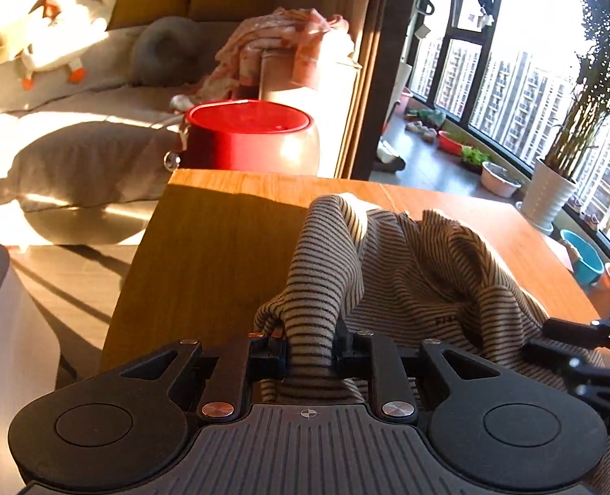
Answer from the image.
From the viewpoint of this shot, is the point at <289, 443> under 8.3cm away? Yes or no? Yes
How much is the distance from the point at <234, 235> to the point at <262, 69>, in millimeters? Just about 552mm.
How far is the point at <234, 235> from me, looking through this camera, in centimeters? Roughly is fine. About 28cm from the camera.
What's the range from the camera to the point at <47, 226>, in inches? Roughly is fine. The depth is 30in.
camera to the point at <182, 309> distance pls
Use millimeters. Roughly 205mm from the viewpoint.
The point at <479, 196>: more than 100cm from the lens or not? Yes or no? Yes
